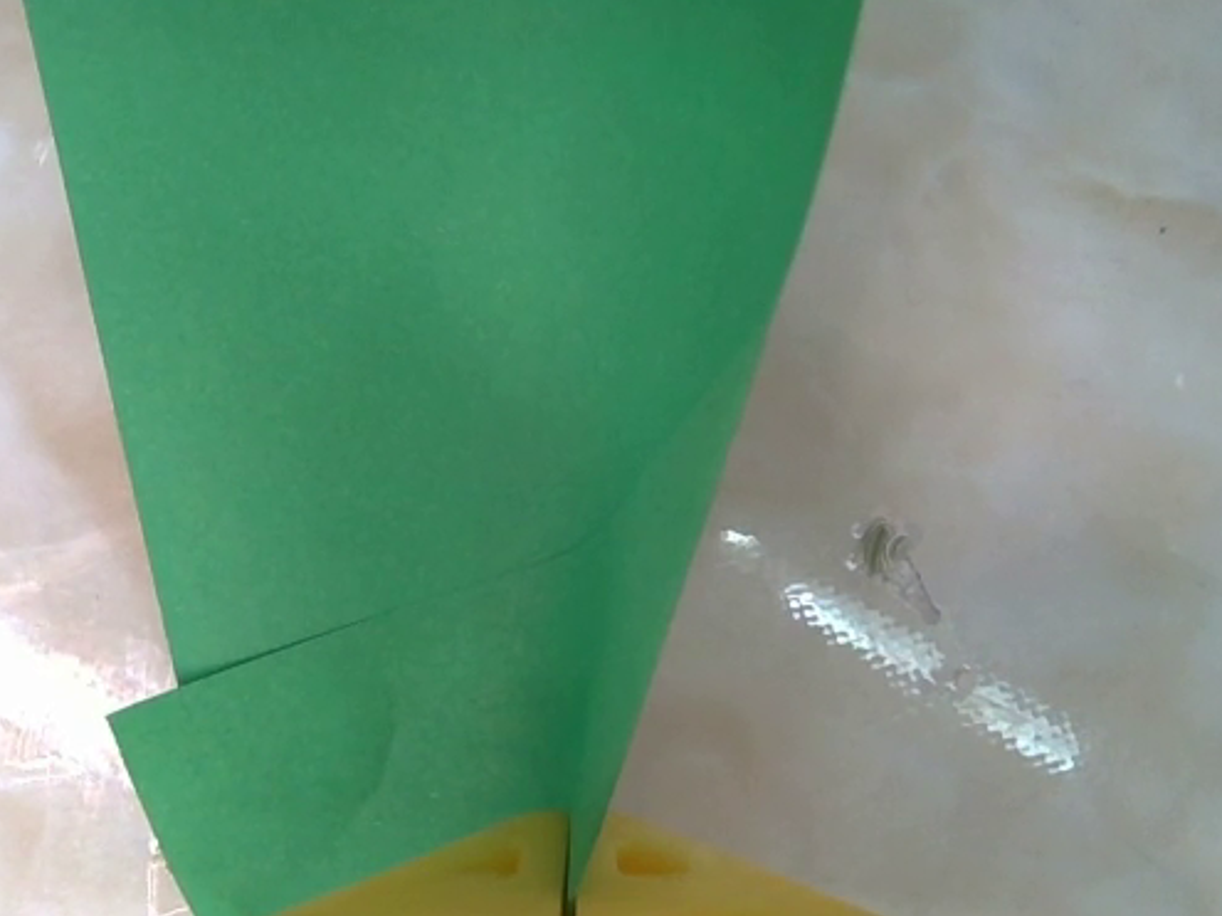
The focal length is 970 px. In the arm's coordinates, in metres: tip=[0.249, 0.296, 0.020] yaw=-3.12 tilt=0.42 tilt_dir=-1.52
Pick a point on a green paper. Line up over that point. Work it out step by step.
Green paper: at (438, 233)
Where the gripper would land: (575, 812)
Gap right in the image ~ -0.014 m
Gap up in the image ~ 0.060 m
Image right, in the arm's axes = (cos(yaw), sin(yaw)) = (cos(-3.12), sin(-3.12)) = (-1.000, -0.022)
Image up, in the arm's axes = (-sin(yaw), cos(yaw)) = (0.022, -1.000)
Move = gap right * image right + gap up * image up = -0.014 * (-1.000, -0.022) + 0.060 * (0.022, -1.000) = (0.015, -0.060) m
Target = tip + move = (0.249, 0.296) + (0.015, -0.060) = (0.264, 0.236) m
Distance to move = sqrt(0.015**2 + (-0.060)**2) = 0.062 m
Lined up to begin with (within 0.02 m)? 0.062 >= 0.02, so no
